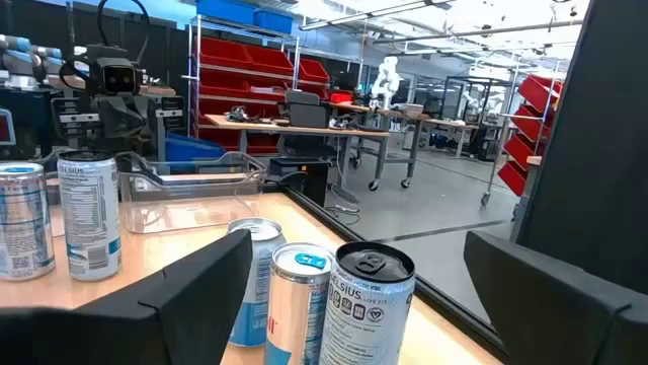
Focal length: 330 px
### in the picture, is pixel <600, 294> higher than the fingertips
no

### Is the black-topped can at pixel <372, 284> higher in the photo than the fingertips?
no

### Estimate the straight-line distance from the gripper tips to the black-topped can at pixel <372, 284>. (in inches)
4.1 inches

